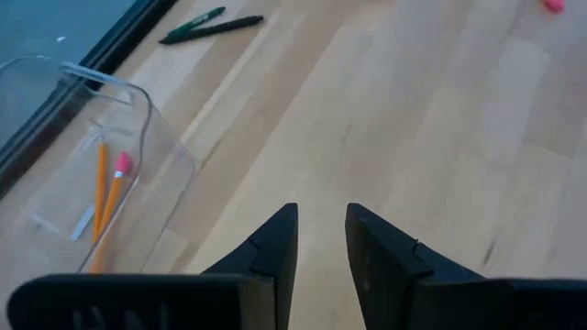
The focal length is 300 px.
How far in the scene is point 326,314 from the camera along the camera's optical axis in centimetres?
25.9

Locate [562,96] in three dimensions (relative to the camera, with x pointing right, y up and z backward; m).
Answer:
(0.283, 0.076, -0.313)

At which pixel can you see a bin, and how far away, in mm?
(138,128), 356 mm

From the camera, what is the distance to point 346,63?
14.17 inches

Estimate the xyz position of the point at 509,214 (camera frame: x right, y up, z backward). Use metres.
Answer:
(0.199, -0.043, -0.274)

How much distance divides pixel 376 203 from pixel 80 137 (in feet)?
1.172

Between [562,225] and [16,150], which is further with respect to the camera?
[16,150]

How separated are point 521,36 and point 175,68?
1.400ft

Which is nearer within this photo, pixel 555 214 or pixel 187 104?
pixel 555 214

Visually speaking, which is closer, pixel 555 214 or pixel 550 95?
pixel 555 214

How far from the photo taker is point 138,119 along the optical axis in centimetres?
36.1

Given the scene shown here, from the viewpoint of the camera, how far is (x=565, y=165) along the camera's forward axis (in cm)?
28.5

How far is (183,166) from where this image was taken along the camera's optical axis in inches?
12.98

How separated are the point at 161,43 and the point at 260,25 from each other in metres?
0.138

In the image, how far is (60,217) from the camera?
0.323 m

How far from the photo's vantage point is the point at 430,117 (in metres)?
0.320

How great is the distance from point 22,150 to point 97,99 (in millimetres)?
102

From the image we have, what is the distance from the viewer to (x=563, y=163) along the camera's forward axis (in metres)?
0.286
